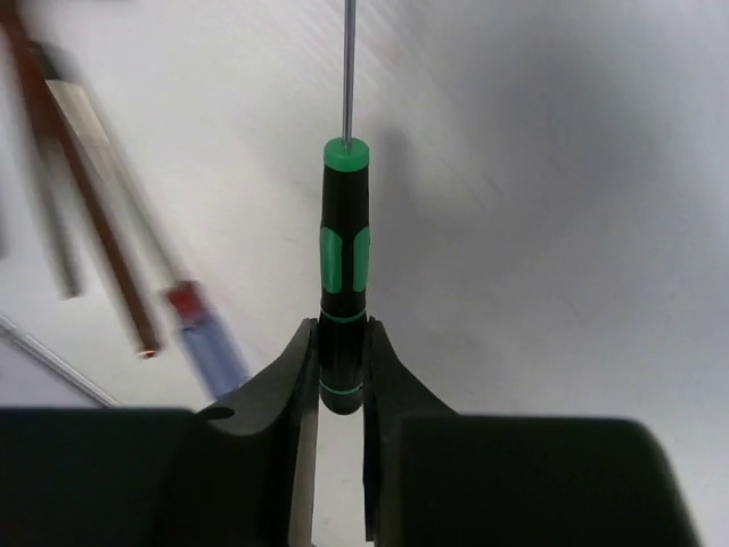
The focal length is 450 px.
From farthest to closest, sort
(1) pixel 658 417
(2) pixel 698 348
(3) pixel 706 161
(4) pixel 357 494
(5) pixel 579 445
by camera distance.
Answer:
(4) pixel 357 494 → (1) pixel 658 417 → (2) pixel 698 348 → (3) pixel 706 161 → (5) pixel 579 445

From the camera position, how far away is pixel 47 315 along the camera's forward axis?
264mm

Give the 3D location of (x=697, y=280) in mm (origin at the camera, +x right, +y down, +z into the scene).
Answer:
(98, 0, 129)

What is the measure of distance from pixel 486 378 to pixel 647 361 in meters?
0.057

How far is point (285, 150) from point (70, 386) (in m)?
0.277

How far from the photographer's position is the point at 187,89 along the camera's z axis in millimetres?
144

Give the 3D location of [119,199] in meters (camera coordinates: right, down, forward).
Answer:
(-0.103, -0.034, 0.185)

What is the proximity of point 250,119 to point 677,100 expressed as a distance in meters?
0.118

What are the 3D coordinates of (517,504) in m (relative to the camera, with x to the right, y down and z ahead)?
(0.010, 0.015, 0.030)

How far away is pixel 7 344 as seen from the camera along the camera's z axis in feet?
0.999

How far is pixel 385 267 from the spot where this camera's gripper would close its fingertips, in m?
0.029

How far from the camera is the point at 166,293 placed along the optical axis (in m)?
0.201

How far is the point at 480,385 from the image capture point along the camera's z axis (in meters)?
0.184

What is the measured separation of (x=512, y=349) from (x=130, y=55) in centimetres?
16.6

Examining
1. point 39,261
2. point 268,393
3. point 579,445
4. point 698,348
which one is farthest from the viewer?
point 39,261

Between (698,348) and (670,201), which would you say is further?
(698,348)

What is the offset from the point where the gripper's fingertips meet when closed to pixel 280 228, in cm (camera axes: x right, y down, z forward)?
(-2.5, -3.6, 1.7)

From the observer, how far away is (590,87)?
10.9 centimetres

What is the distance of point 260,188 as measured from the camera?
15.9cm

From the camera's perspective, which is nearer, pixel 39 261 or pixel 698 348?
pixel 698 348

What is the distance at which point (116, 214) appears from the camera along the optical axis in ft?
0.626

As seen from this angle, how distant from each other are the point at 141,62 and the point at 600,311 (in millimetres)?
170

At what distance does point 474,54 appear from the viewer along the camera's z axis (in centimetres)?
11.3

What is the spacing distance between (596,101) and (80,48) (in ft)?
0.527

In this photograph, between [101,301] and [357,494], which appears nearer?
[101,301]

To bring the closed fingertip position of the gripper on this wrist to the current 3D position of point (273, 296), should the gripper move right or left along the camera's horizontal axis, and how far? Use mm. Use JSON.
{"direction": "left", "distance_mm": 32}

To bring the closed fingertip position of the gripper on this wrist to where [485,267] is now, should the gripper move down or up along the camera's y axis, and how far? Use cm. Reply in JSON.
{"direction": "up", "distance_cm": 2.1}
